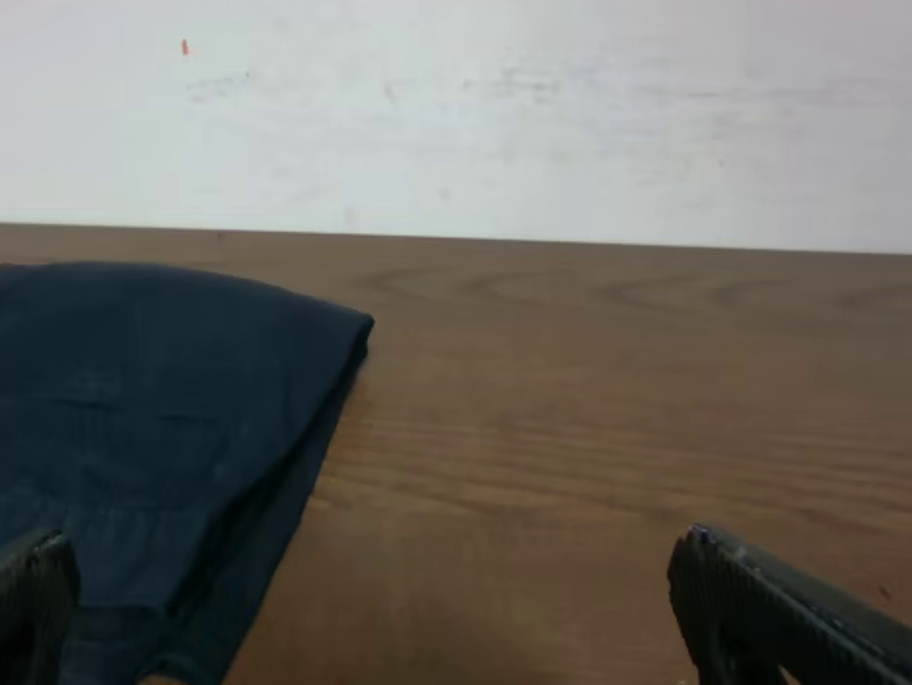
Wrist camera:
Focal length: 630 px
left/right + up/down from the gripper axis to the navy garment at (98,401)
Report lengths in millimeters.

left by 141, down by 96

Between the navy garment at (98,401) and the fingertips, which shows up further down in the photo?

the fingertips

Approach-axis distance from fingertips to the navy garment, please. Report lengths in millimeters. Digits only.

198

